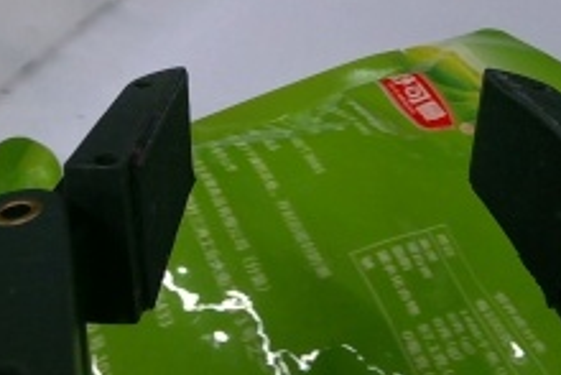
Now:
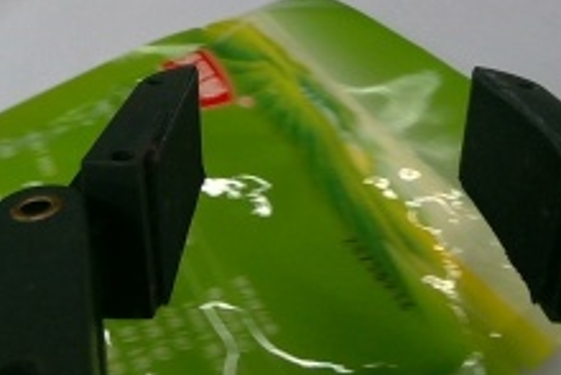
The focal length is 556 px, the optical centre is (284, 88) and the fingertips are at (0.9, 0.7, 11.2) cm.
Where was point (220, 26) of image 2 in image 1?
[420, 52]
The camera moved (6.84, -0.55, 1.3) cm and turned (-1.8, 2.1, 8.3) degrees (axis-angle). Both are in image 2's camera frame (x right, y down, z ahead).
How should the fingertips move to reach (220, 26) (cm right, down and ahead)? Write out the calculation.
Same point in image 1: (420, 52)
Lens distortion: small
With the camera's turn undone = (420, 52) rotated by (1.8, -2.1, -8.3) degrees = (391, 17)
Disparity in x = 391 - 220 = 171 px
Pixels from centre = 391 - 284 = 107 px
Depth = (focal length * move right - pixels from centre * move ahead) / disparity = (556 * 6.84 - 107 * 1.3) / 171 = (3803.04 - 139.1) / 171 = 3663.94 / 171 = 21.4 cm
Right of the camera = (x - centre x) * depth / focal length = (220 - 284) * 21.4 / 556 = -2.5 cm
Down from the camera = (y - centre y) * depth / focal length = (26 - 88) * 21.4 / 556 = -2.4 cm
From the fingertips = (right, down, depth) - fingertips = (-2.5, -2.4, 21.4) - (0.9, 0.7, 11.2) = (-3.4, -3.1, 10.2) cm
Would closing now pinch that exact spot? no
